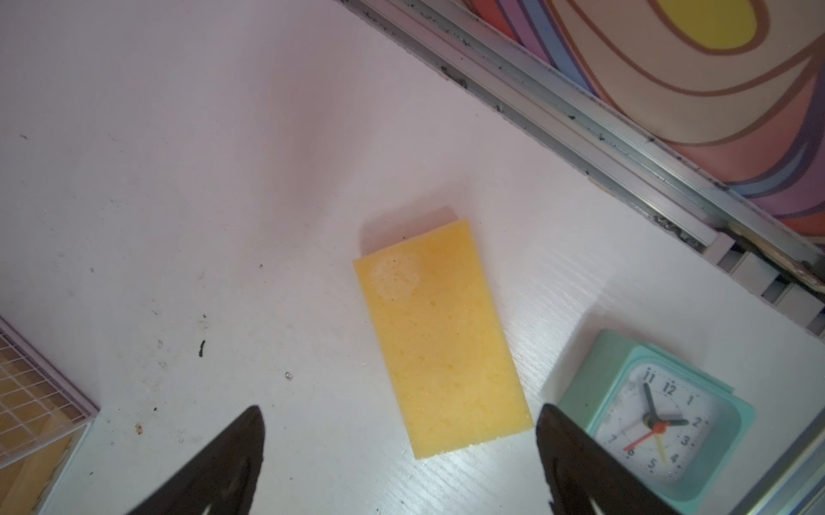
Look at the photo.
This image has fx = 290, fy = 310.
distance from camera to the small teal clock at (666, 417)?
~0.140 m
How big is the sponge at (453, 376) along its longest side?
~0.114 m
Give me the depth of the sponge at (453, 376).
~0.162 m
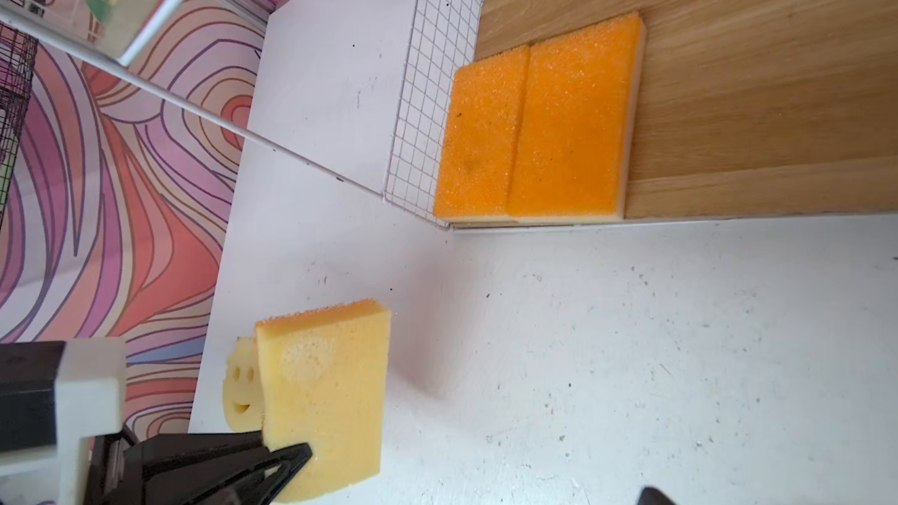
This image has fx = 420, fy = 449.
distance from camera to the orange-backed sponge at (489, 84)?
~0.310 m
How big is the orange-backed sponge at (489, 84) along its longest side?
~0.118 m
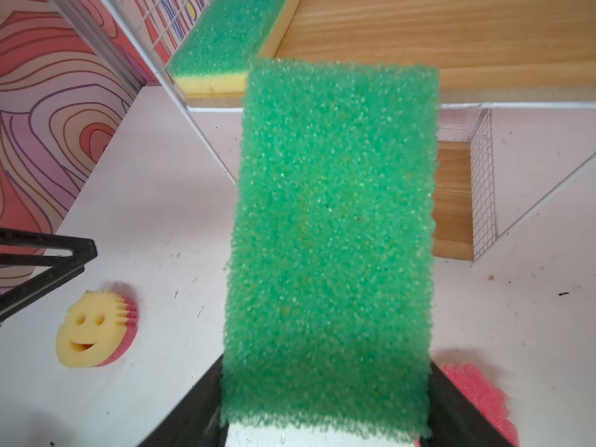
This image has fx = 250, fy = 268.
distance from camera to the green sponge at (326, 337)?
~0.080 m
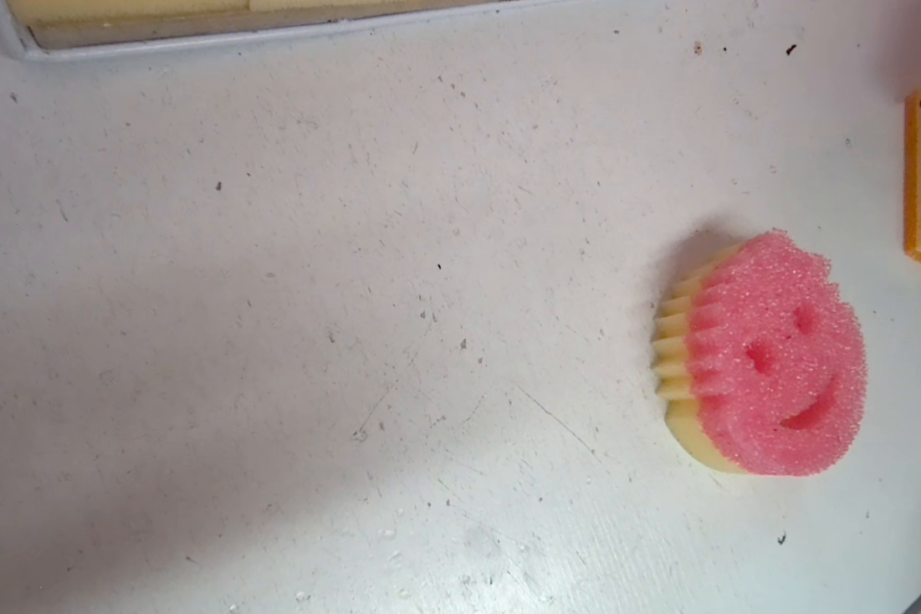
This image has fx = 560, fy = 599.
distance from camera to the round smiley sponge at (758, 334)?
~0.250 m
